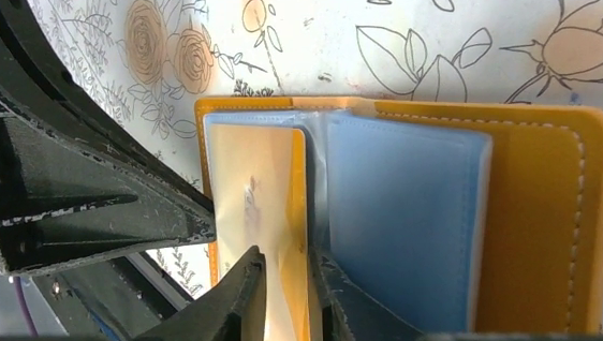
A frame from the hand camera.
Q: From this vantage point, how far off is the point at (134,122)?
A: Depth: 24.0 centimeters.
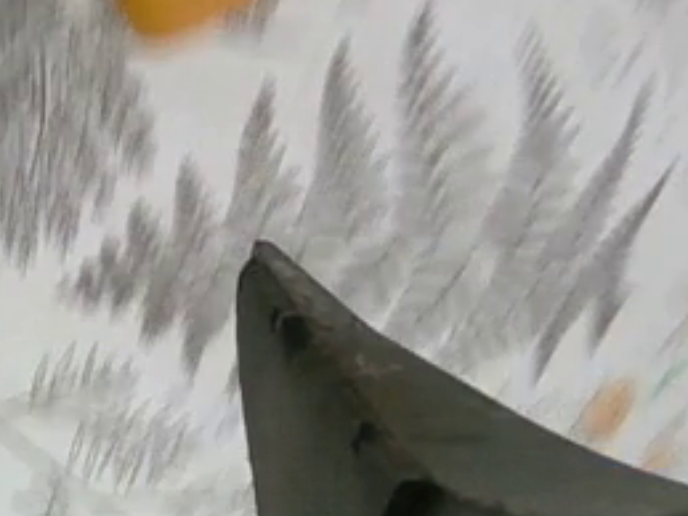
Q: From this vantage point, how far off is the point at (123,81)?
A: Depth: 19.5 centimeters.
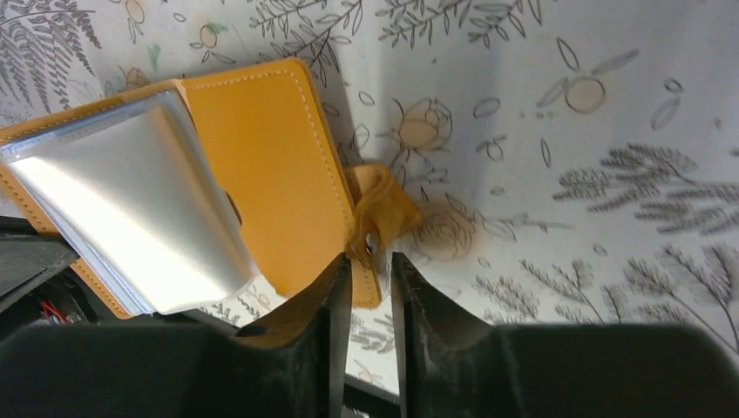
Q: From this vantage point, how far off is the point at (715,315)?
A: Depth: 11.0 centimeters.
